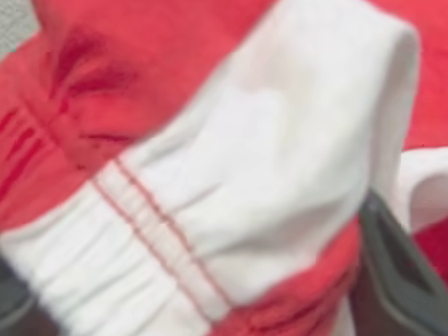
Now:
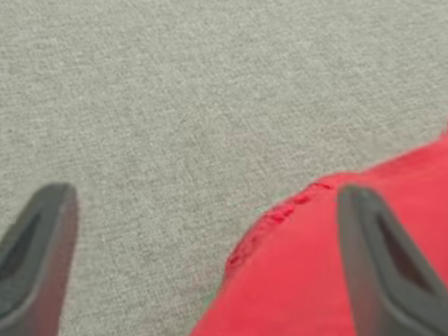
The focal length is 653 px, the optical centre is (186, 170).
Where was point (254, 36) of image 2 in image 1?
out of view
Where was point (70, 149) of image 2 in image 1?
out of view
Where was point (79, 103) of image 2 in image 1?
out of view
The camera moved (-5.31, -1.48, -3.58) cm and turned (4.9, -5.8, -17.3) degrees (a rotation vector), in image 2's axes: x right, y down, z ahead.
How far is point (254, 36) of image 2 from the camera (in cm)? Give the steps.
Match in image 1: out of view, so can't triangulate
Estimated depth ≈ 30.6 cm
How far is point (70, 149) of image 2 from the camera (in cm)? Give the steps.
Match in image 1: out of view, so can't triangulate
Estimated depth ≈ 23.6 cm
